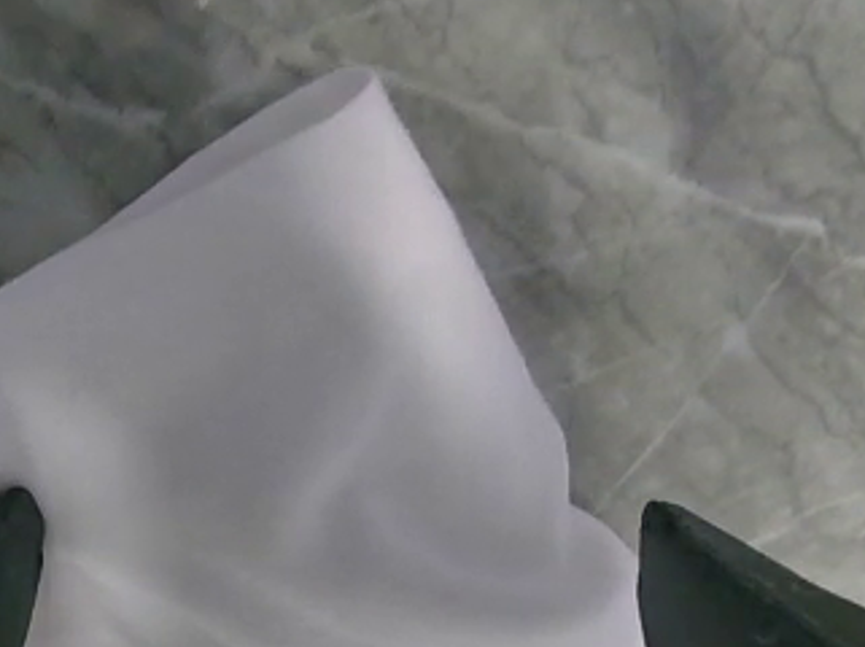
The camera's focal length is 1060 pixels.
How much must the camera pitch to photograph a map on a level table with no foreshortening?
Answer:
28 degrees
